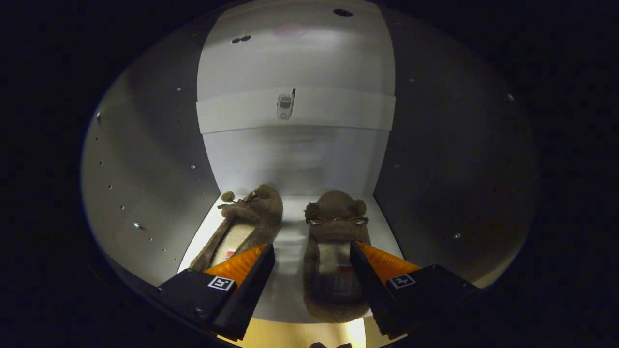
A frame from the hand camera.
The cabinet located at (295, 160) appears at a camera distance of 27.8 centimetres.
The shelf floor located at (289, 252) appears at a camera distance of 19.2 centimetres.
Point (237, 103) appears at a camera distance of 20.3 centimetres.
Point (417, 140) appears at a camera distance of 17.3 centimetres.
